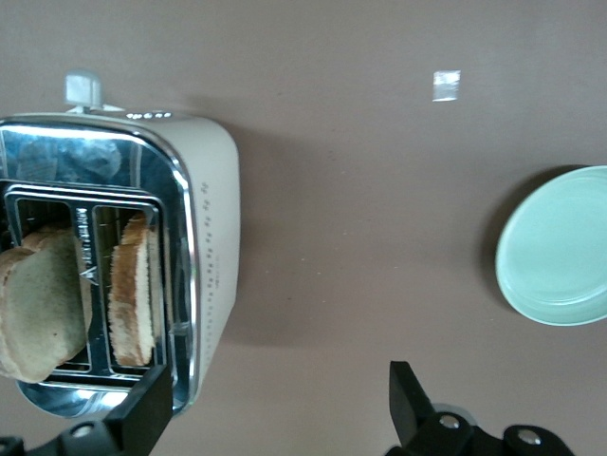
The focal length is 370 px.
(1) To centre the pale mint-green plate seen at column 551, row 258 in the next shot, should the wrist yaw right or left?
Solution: Right.
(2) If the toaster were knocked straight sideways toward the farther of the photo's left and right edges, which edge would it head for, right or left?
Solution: Right.
